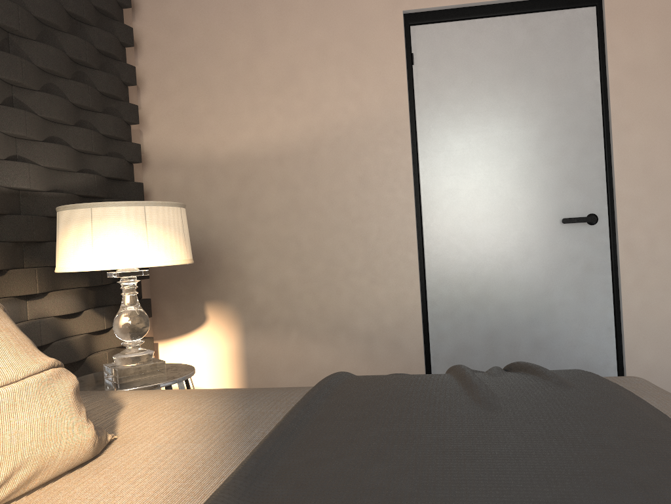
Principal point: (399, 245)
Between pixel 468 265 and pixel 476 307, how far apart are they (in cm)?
22

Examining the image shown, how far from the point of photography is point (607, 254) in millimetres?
2912

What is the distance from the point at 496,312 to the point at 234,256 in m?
1.42

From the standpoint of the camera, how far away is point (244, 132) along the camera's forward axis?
3.07 m

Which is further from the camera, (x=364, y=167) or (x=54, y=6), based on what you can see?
(x=364, y=167)

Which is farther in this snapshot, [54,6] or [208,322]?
[208,322]

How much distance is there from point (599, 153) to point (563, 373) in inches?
75.7

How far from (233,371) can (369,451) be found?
2520 millimetres

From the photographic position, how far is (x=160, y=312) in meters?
3.15

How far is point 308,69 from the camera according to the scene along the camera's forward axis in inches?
119

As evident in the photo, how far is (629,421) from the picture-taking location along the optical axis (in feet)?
2.85

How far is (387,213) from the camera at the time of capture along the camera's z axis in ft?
9.81

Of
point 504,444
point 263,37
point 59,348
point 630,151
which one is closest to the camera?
point 504,444

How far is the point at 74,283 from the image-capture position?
2.45 metres

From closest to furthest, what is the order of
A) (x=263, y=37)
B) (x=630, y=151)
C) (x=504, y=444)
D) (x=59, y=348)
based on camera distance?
(x=504, y=444)
(x=59, y=348)
(x=630, y=151)
(x=263, y=37)

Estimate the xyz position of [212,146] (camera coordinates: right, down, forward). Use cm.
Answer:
(-100, -53, 310)

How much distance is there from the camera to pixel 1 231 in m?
2.07

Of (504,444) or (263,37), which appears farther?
(263,37)

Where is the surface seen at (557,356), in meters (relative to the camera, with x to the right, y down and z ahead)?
(0.81, 0.56, 2.95)

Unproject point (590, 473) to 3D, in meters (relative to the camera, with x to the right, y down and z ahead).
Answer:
(0.22, 0.27, 0.67)

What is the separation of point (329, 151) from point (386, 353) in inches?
43.0

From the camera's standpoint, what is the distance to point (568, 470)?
2.25 feet

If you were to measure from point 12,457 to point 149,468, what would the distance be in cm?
18
